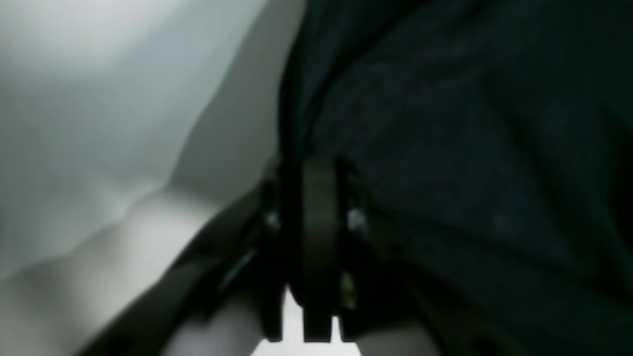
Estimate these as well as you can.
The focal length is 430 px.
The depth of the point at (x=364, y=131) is 152 millimetres.
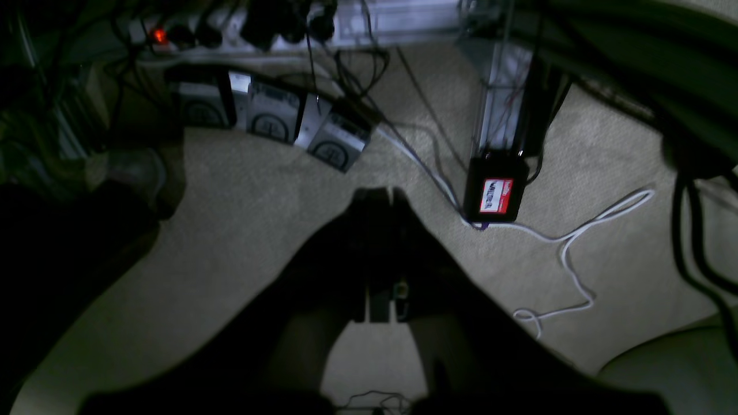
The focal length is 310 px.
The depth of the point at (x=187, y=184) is 767 millimetres.
